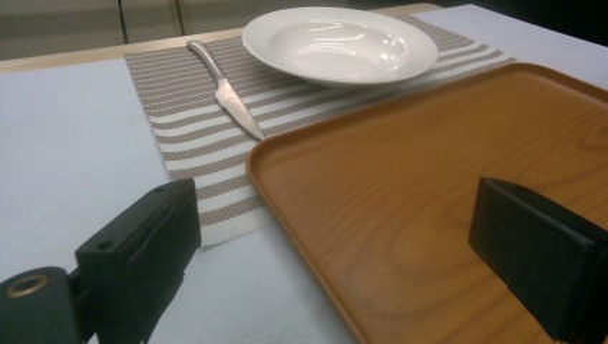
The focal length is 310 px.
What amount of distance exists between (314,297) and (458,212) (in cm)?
11.2

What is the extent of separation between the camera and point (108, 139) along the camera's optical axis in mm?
243

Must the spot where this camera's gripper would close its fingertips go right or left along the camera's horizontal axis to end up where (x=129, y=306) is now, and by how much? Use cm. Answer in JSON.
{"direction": "left", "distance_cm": 4.4}

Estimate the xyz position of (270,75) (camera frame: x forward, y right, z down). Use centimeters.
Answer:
(34.1, -3.7, -10.7)

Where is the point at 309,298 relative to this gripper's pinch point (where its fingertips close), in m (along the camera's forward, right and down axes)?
(0.050, -0.007, 0.059)

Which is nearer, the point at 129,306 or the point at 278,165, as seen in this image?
the point at 129,306

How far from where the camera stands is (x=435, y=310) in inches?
6.27

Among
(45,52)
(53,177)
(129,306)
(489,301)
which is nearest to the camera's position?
(129,306)

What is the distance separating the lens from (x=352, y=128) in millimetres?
268

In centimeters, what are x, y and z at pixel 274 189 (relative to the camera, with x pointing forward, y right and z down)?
(21.1, -2.0, 1.2)

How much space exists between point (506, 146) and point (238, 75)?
0.880 ft

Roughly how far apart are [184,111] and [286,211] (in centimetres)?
15.0

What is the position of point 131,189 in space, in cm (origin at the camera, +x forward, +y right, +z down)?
(20.5, -11.5, 1.2)

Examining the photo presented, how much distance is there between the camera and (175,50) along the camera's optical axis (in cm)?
37.2

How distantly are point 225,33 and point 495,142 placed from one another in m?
0.403

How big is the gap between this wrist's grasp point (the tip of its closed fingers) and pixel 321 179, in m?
0.108

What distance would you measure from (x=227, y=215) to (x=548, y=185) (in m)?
0.234

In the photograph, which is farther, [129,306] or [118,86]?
[118,86]

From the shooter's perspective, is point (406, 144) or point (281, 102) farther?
point (281, 102)

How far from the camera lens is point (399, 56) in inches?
13.60

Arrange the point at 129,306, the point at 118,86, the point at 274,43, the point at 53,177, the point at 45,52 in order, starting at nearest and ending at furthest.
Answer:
the point at 129,306 < the point at 53,177 < the point at 118,86 < the point at 274,43 < the point at 45,52

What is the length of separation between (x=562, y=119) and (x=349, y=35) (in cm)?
25.1

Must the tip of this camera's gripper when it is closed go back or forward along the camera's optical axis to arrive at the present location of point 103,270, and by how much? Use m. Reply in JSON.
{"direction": "back", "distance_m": 0.055}

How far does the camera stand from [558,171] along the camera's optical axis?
0.798 ft

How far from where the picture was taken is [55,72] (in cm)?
32.0

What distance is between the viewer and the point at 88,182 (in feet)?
0.681

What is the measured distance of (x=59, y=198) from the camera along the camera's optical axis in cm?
19.5
